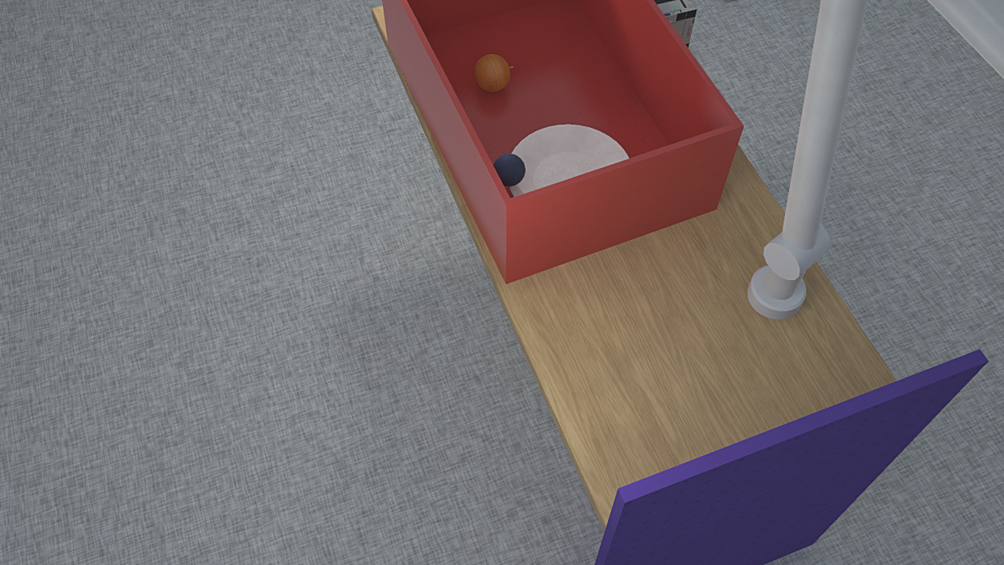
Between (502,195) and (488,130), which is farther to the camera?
(488,130)

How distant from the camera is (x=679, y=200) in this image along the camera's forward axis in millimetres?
1587

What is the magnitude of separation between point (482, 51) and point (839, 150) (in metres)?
1.19

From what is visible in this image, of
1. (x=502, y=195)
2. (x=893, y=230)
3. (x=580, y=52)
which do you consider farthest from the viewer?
(x=893, y=230)

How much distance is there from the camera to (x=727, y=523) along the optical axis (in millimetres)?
1513

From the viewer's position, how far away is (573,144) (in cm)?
172.6

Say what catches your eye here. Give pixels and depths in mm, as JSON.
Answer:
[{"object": "ball", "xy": [510, 169], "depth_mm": 1612}]

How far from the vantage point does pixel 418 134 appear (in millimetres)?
2599

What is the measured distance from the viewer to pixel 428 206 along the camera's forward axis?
8.107 ft

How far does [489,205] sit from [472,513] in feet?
2.70

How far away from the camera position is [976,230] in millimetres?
2434

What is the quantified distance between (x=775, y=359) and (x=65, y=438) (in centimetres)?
156.0

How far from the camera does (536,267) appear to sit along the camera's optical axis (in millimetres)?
1581

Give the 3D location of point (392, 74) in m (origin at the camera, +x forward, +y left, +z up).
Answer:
(2.716, 0.312, 0.594)

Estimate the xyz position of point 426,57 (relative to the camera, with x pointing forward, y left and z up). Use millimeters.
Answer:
(1578, 125, 373)

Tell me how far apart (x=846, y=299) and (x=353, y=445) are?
4.048 ft

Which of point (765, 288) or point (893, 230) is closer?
point (765, 288)

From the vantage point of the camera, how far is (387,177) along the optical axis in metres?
2.52
